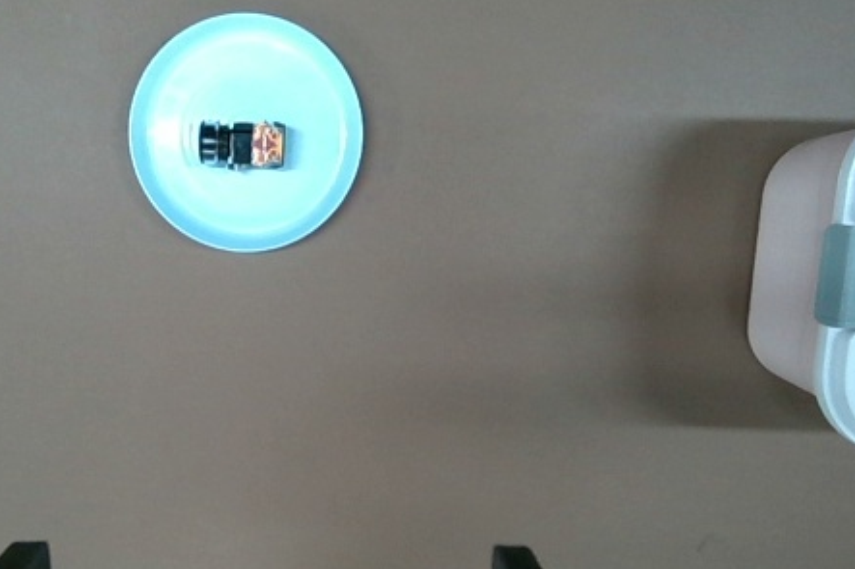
What would you say the width of the light blue plate at [242, 64] is? Answer in a sentence.
Edge to edge, the light blue plate at [242, 64] spans 18.4 cm.

